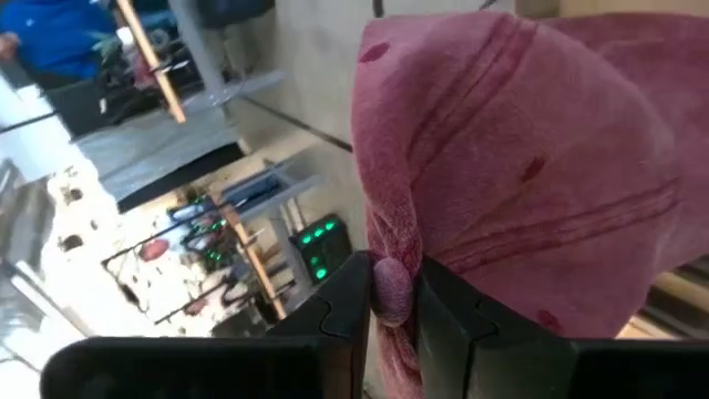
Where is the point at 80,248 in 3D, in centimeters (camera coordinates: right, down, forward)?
(-260.7, 43.3, 332.6)

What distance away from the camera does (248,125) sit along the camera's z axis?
137.09 inches

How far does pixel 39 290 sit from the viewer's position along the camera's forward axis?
9.737ft

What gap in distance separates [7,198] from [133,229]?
1009 mm

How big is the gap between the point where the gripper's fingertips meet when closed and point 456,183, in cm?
3.3

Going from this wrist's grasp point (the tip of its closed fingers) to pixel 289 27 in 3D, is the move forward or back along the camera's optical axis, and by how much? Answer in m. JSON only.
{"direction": "forward", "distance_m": 1.918}

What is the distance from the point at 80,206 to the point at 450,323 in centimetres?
438.0

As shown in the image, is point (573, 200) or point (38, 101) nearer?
point (573, 200)

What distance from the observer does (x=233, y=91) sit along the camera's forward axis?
2.575 metres

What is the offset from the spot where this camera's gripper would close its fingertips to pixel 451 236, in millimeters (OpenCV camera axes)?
(19, -9, 1)

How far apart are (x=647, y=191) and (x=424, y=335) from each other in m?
0.107

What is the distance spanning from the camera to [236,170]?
3949 mm

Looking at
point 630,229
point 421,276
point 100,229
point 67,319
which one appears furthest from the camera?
point 100,229

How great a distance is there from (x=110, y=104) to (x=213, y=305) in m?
1.943

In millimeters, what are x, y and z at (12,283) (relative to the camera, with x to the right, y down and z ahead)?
(-2795, 652, 2871)

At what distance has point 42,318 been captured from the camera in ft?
9.957

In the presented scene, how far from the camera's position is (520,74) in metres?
0.115

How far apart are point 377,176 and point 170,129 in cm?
419.5

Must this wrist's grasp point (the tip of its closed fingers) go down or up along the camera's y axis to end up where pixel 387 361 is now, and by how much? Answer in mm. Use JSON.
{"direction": "down", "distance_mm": 25}

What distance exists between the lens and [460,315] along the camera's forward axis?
65 mm

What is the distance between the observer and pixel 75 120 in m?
3.214

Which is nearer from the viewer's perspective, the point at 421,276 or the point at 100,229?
the point at 421,276

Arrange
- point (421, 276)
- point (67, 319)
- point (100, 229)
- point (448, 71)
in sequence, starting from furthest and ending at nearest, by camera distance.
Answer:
point (100, 229) > point (67, 319) > point (448, 71) > point (421, 276)

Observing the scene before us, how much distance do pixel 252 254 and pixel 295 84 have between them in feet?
4.635

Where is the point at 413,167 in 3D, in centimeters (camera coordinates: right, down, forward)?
(1.7, -1.1, 10.9)

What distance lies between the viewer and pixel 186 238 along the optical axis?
10.340 feet
